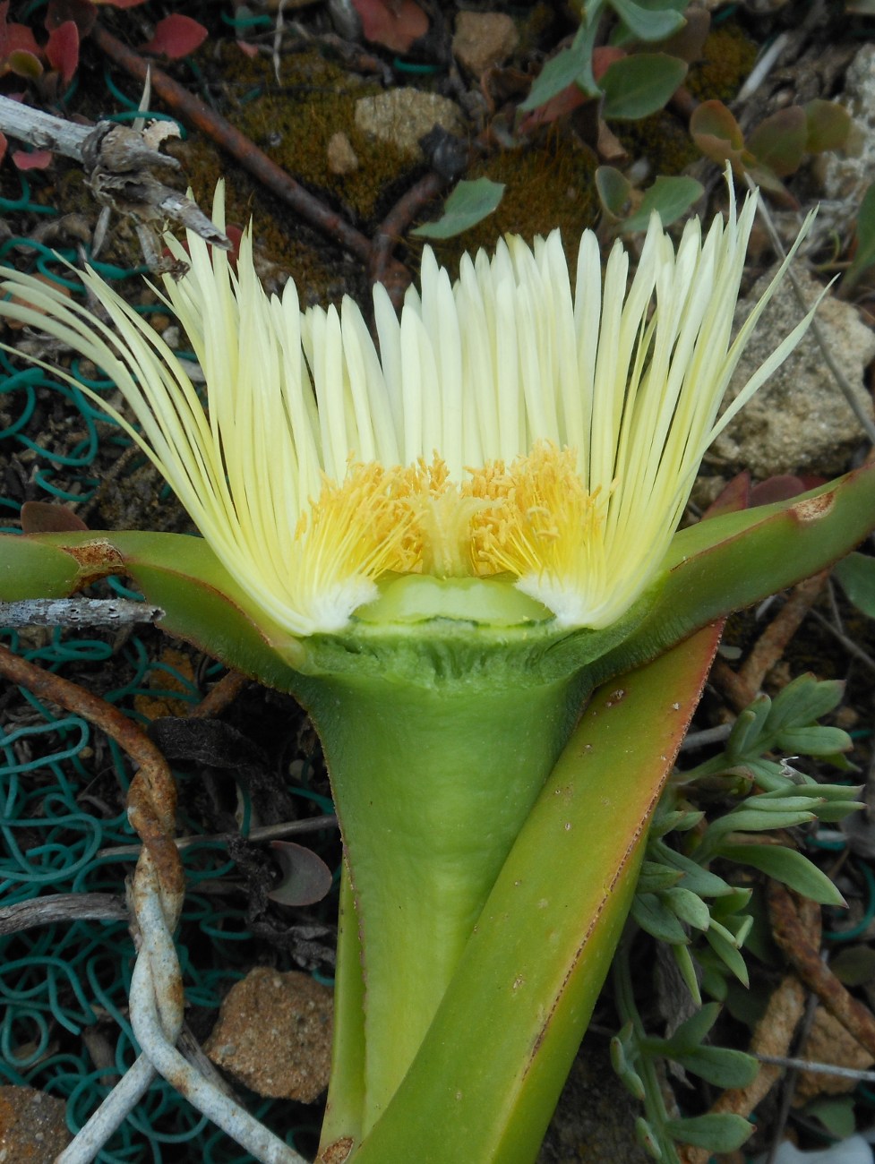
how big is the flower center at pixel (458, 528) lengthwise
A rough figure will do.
approximately 3 cm
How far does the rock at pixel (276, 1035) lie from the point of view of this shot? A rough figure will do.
approximately 16 cm
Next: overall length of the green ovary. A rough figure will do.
approximately 6 cm
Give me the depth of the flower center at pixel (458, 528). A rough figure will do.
approximately 14 cm
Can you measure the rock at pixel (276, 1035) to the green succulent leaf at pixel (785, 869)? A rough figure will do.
approximately 7 cm
